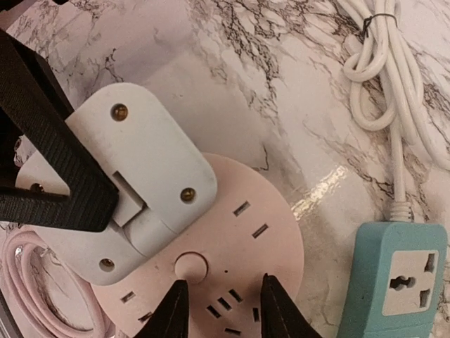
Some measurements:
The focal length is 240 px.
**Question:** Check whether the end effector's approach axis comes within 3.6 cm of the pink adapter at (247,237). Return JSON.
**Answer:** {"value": true}

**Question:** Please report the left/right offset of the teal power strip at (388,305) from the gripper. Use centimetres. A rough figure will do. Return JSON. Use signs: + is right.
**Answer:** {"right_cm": 8}

